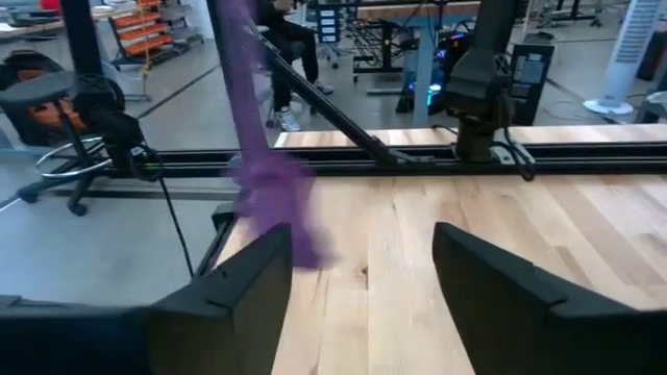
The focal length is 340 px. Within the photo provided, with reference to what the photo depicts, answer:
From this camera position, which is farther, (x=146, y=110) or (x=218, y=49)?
(x=146, y=110)

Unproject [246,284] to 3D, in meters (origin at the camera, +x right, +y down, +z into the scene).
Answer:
(-0.017, 0.020, 0.066)

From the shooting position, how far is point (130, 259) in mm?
1420

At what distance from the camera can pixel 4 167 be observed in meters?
2.155

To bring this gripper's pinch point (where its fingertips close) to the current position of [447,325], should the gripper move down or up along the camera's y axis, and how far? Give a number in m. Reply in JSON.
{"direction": "down", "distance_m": 0.116}

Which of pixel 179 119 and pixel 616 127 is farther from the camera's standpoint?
pixel 179 119

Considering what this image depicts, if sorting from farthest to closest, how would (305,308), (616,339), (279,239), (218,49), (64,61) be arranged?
(64,61)
(218,49)
(305,308)
(279,239)
(616,339)

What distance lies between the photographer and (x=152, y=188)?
189.2 centimetres

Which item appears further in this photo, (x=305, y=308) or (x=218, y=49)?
(x=218, y=49)

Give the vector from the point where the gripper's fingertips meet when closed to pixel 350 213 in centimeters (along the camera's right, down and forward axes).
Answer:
(1.5, 2.1, 36.7)

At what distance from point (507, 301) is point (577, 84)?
356.0 centimetres

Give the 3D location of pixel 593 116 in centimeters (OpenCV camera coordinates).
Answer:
(180.3, -47.3, 230.0)

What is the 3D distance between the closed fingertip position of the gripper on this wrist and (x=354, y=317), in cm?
25.2

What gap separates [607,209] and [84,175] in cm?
218.7

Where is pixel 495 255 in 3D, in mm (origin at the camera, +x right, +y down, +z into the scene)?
(39, 17, 80)

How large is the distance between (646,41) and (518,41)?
30.70 inches

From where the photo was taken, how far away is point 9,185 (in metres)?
1.944

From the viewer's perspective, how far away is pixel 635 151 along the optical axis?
1.768 feet

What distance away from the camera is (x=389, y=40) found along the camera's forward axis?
3123 millimetres

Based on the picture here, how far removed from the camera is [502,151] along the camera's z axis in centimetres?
54.5

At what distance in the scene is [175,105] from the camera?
3020 mm

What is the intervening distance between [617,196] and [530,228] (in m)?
0.159

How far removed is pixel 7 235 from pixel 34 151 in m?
0.836

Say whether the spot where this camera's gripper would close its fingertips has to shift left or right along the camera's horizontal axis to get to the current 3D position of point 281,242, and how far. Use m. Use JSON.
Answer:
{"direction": "left", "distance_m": 0.024}

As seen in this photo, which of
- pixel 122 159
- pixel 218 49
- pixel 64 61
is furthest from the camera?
pixel 64 61

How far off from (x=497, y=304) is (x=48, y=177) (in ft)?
7.744

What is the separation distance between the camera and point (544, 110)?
96.35 inches
